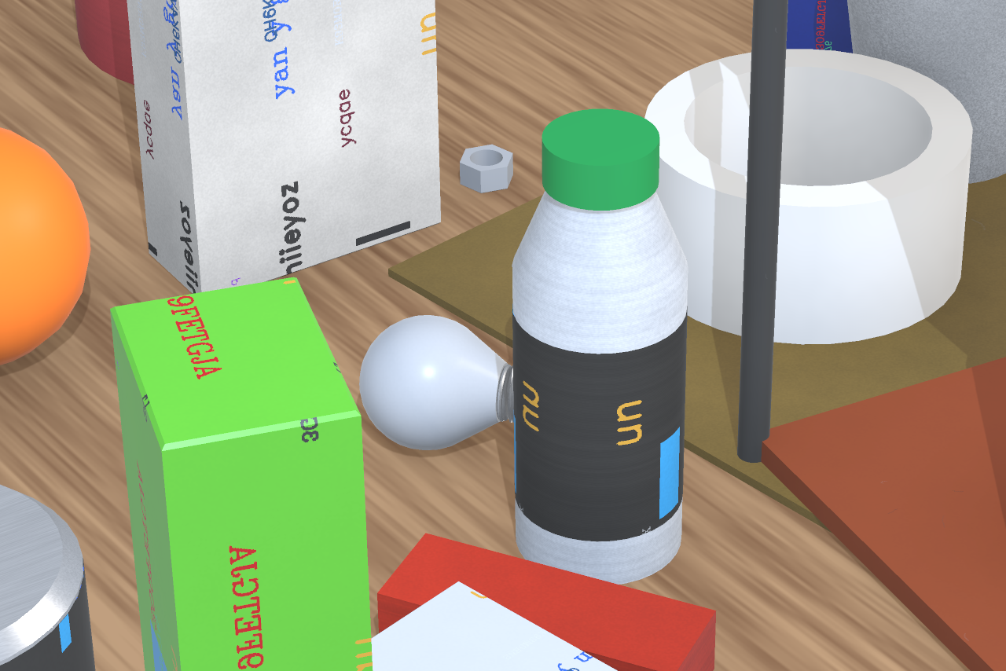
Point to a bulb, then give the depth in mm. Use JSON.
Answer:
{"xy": [434, 383], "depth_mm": 855}

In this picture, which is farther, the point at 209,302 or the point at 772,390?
the point at 772,390

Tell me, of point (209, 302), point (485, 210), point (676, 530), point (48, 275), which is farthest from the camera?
point (485, 210)

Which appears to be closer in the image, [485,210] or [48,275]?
[48,275]

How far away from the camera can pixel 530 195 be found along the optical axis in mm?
1003

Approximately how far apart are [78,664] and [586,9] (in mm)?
511

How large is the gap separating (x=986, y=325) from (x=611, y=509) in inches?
6.80

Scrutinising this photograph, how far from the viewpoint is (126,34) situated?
1.061 metres

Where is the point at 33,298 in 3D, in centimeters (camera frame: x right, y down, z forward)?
(-13.7, -1.1, 88.7)

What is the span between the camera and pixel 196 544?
1.739 feet

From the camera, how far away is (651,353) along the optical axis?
789 mm

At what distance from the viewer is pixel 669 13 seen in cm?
111.2

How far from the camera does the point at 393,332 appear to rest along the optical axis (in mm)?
865

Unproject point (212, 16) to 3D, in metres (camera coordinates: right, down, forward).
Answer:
(-0.086, -0.094, 0.900)

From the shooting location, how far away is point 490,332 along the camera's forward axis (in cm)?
93.1

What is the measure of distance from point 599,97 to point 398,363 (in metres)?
0.229

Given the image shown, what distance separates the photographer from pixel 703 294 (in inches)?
36.40

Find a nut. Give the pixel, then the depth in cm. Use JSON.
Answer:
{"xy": [486, 168], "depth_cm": 100.1}

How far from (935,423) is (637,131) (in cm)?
15.0
